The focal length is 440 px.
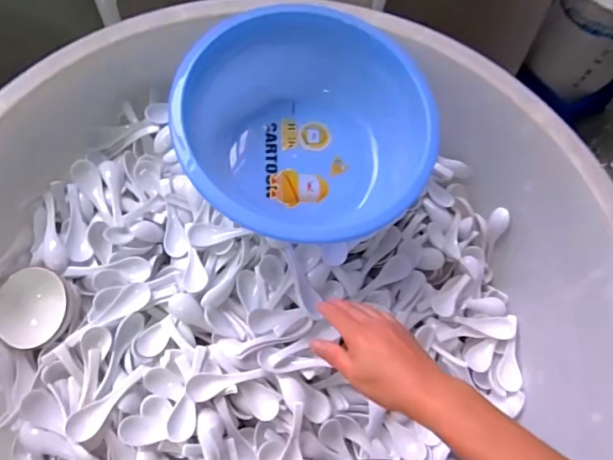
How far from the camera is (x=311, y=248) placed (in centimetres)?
62.9

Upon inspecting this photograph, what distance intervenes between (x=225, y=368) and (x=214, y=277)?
0.133 metres

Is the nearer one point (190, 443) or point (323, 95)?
point (190, 443)

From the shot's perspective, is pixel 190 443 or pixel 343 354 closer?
pixel 343 354

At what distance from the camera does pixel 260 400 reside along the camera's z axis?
1.903ft

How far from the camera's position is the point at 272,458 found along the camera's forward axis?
1.908ft

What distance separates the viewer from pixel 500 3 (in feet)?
3.975

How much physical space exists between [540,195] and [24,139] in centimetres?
71.5

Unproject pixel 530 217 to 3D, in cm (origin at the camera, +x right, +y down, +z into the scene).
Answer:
(33.6, -1.9, 66.9)

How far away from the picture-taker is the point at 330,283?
0.638 meters

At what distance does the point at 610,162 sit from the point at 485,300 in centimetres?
100.7

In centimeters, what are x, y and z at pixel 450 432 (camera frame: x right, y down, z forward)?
(10.6, 15.0, 32.1)

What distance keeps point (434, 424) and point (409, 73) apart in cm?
43.4

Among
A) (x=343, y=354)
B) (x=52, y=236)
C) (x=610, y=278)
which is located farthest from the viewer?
(x=52, y=236)

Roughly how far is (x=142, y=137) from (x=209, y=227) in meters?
0.190

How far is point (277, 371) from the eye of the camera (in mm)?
584

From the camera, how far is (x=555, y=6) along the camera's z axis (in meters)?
1.161

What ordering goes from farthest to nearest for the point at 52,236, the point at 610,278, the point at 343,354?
the point at 52,236 → the point at 610,278 → the point at 343,354

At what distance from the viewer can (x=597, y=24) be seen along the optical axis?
1.106m

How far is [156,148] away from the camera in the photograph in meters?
0.686

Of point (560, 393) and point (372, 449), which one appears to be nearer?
point (560, 393)

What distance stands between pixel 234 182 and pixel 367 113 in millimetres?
217

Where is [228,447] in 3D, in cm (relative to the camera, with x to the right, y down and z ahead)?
(-10.3, 28.4, 56.0)
